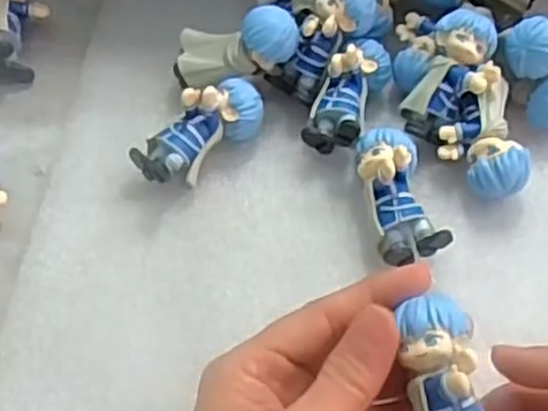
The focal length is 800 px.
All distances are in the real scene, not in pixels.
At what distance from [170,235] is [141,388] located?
0.069 m

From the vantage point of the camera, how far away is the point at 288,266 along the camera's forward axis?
34.0 centimetres

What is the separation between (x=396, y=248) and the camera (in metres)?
0.325

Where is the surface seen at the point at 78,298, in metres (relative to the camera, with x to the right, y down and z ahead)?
(-0.080, 0.038, 0.333)

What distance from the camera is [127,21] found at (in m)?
0.418

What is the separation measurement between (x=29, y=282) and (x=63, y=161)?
0.206 ft

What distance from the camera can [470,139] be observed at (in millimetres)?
353

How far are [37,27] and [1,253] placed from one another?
0.457 feet

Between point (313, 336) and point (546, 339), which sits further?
point (546, 339)

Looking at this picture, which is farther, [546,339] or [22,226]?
[22,226]

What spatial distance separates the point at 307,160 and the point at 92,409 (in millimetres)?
143

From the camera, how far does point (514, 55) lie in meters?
0.359

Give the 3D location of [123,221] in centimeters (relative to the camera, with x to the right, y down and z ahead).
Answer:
(-6.6, 0.7, 35.4)

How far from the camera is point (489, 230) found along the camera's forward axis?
0.350 meters

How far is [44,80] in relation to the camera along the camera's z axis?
405 millimetres

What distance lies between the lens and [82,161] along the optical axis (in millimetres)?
371

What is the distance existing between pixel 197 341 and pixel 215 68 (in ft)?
0.429

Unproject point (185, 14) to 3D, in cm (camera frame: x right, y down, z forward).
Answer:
(-4.7, -10.2, 42.7)

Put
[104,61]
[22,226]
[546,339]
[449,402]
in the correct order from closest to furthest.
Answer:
[449,402] → [546,339] → [22,226] → [104,61]

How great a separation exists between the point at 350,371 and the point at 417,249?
93 millimetres

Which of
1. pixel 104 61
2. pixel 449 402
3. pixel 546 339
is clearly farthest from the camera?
pixel 104 61

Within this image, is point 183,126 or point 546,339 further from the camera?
point 183,126

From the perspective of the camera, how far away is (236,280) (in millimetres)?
338
